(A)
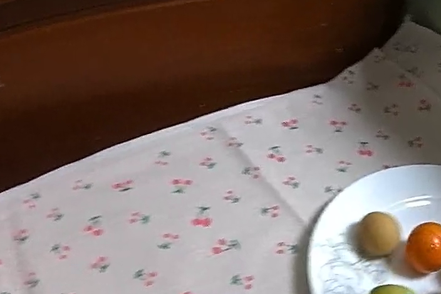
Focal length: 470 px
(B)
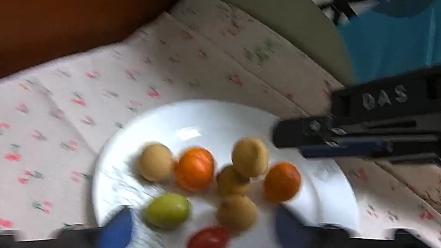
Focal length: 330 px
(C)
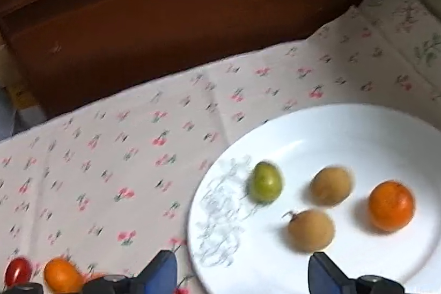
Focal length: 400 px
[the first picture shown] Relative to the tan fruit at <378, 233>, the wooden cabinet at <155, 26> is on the left in the image.
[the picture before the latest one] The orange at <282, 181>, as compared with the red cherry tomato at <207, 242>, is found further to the right in the image.
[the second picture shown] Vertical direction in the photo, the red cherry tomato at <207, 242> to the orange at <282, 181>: up.
